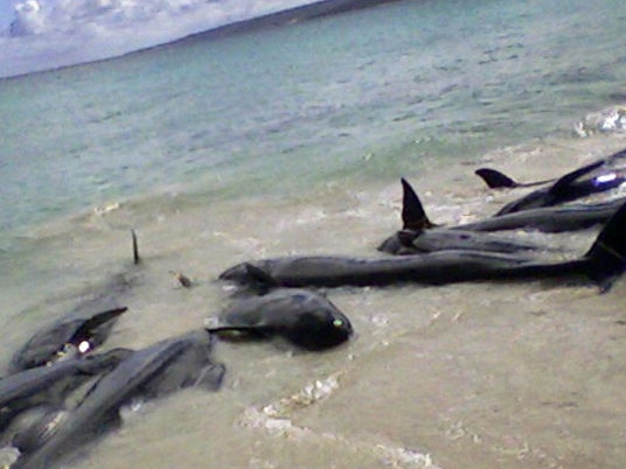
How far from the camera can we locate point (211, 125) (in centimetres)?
3299

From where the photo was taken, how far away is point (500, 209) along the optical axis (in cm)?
1175

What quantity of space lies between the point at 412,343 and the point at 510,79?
22304 millimetres

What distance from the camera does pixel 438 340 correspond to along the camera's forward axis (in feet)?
24.4

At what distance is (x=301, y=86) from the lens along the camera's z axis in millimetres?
42680

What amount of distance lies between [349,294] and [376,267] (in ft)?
1.34

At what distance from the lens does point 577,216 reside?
31.8 ft

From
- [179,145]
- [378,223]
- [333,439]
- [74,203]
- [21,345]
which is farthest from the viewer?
[179,145]

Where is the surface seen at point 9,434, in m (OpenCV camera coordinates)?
(-2.35, 1.56, 6.94)

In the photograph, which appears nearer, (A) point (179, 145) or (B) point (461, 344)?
(B) point (461, 344)

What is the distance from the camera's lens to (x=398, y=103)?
2799 centimetres

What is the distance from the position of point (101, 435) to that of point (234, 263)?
5.46 metres

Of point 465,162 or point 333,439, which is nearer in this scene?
point 333,439

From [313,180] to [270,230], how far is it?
168 inches

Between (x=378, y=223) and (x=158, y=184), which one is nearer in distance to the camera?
(x=378, y=223)

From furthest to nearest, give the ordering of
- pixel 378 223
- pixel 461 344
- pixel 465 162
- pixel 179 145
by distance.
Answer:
pixel 179 145 > pixel 465 162 > pixel 378 223 > pixel 461 344

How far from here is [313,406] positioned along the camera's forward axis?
6.54 meters

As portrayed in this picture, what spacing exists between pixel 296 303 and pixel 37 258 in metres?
8.50

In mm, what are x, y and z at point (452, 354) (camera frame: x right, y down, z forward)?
(1127, 967, 7026)

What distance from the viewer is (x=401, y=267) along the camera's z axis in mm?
8960

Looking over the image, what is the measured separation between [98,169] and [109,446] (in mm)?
21070

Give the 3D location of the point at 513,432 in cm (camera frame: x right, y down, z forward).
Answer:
(124, 123, 538)

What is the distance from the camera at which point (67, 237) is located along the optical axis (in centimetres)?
1674
